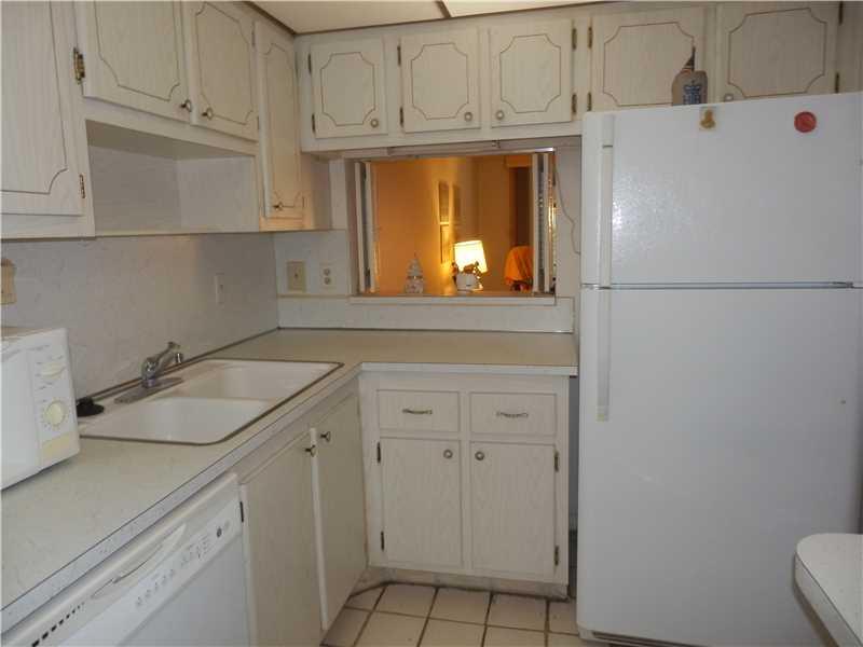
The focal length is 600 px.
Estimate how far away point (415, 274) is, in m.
2.689
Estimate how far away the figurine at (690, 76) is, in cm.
178.8
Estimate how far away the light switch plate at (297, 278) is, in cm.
273.2
